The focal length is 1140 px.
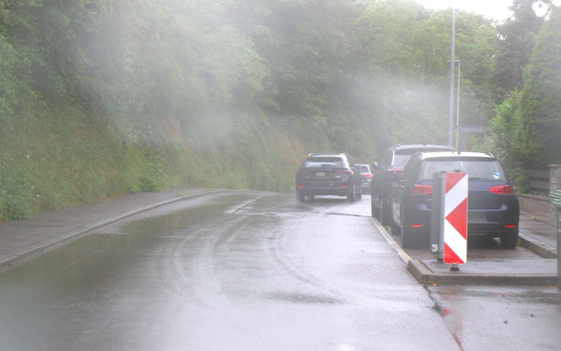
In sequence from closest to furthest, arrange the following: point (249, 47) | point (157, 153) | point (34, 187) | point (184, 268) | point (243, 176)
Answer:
point (184, 268)
point (34, 187)
point (157, 153)
point (243, 176)
point (249, 47)

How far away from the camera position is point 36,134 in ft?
77.3

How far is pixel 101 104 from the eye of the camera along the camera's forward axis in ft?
105

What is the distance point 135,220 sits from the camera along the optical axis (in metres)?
22.2

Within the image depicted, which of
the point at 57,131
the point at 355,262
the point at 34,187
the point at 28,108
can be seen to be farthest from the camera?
the point at 57,131

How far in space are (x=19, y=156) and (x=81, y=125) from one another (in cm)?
609

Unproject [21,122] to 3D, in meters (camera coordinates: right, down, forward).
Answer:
(-5.22, -1.06, 22.89)

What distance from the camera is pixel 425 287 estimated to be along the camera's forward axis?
12479mm

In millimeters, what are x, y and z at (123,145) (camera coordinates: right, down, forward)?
(-4532, -855, 32878)

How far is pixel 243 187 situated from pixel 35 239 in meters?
38.9

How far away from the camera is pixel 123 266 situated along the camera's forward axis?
32832 millimetres

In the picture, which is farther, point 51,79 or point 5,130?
point 51,79

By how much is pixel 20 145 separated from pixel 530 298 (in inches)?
516

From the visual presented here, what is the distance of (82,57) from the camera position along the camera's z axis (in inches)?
1074

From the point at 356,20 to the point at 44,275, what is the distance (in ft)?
176

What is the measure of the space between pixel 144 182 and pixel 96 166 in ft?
16.5

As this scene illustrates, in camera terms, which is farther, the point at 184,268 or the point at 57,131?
the point at 57,131

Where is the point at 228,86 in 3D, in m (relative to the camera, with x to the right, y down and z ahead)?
(-2.60, -4.43, 56.94)

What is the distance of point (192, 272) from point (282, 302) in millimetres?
3033

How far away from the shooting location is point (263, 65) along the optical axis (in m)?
63.9

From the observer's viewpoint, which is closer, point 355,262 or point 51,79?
point 355,262

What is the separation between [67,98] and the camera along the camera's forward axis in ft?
90.8

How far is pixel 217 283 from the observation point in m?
12.7
